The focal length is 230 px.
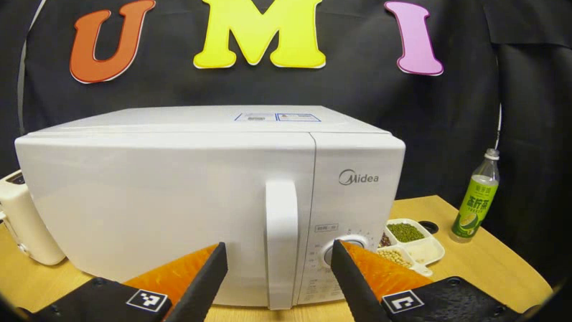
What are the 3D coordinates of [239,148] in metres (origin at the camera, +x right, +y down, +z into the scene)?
(-0.030, -0.009, 0.144)

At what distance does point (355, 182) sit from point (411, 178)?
550 millimetres

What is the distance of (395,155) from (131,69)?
0.638 meters

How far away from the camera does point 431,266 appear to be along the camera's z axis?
286mm

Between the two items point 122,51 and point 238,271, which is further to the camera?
point 122,51

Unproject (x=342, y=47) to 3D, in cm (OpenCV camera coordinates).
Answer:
(14.5, -32.3, 50.2)

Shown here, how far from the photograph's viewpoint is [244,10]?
462 mm

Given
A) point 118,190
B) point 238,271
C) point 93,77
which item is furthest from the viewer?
point 93,77

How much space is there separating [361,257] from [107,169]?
0.196m

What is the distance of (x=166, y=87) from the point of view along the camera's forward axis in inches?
19.63

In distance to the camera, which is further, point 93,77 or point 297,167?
point 93,77

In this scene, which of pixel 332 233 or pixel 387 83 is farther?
pixel 387 83

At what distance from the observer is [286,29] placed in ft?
1.602

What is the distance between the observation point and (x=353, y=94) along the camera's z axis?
21.05 inches

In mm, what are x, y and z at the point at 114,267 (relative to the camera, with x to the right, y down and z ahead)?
(-198, 146, 183)

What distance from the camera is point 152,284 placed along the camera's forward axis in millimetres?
88

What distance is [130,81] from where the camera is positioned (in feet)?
1.547

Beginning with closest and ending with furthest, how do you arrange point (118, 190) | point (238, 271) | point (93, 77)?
point (118, 190) < point (238, 271) < point (93, 77)

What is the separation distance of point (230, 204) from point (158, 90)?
1.648ft

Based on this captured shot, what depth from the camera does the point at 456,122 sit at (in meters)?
0.569

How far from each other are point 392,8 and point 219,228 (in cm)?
71.3

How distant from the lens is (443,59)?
510mm

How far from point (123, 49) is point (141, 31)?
72mm
